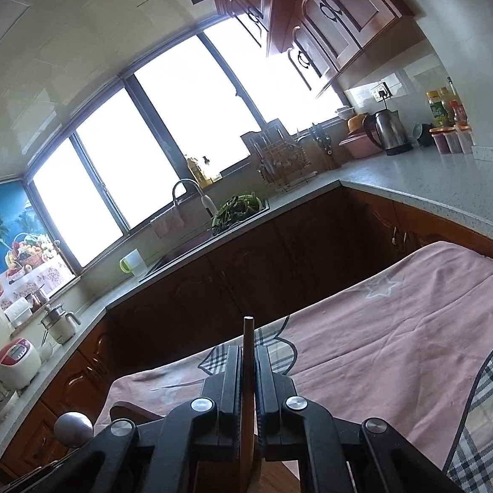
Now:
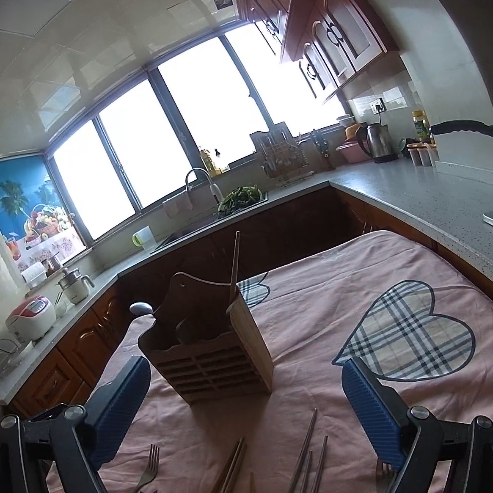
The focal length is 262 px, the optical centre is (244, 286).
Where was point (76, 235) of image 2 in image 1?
[63, 263]
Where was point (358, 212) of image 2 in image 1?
[383, 215]
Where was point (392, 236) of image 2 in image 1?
[458, 251]
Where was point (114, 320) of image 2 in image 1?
[105, 360]
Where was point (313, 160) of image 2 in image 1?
[315, 159]
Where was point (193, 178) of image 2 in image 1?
[182, 191]
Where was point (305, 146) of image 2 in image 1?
[305, 143]
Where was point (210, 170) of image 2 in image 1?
[199, 181]
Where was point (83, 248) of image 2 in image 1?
[71, 277]
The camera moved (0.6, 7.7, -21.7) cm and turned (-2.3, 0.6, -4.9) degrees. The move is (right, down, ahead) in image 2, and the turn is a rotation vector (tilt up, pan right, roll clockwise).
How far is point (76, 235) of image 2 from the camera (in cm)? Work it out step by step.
In image 1: (63, 263)
Lens distortion: too large to triangulate
Depth by eye ≈ 213.2 cm
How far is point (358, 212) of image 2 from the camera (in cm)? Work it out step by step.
In image 1: (383, 215)
Lens distortion: too large to triangulate
Depth by eye ≈ 95.3 cm
